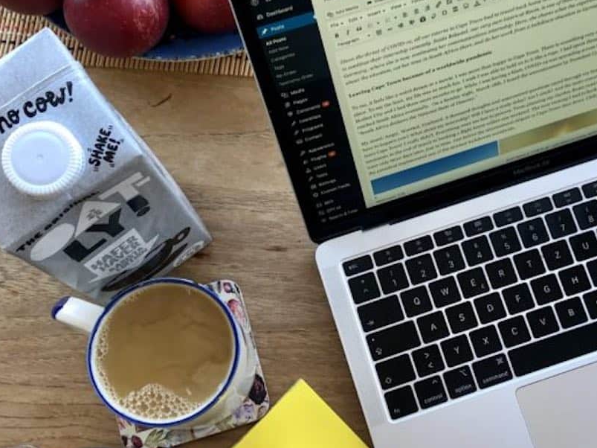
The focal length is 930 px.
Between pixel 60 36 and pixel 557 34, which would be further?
pixel 60 36

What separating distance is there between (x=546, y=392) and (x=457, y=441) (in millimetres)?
74

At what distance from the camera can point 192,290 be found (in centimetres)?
69

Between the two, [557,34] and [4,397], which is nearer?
[557,34]

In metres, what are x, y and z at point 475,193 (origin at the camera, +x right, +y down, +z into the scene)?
(0.13, -0.02, 0.70)

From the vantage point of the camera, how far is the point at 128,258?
2.21 feet

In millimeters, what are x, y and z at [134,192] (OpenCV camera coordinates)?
(-106, -21, 624)

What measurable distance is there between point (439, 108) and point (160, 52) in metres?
0.23

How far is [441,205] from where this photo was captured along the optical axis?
2.29 feet

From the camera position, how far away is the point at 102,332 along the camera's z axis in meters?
0.68

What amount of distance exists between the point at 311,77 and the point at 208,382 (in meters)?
0.24

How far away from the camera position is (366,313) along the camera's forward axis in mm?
690

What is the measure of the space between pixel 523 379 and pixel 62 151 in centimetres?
35

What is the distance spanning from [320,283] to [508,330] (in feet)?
0.50

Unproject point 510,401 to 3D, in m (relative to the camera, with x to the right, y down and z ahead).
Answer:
(0.15, 0.13, 0.67)

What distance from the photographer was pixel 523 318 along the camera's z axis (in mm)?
676

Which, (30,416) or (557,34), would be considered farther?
(30,416)

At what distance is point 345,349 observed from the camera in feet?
2.26

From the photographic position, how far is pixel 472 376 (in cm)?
67

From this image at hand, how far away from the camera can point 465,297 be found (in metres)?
0.68

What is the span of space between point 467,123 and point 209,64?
0.23 metres
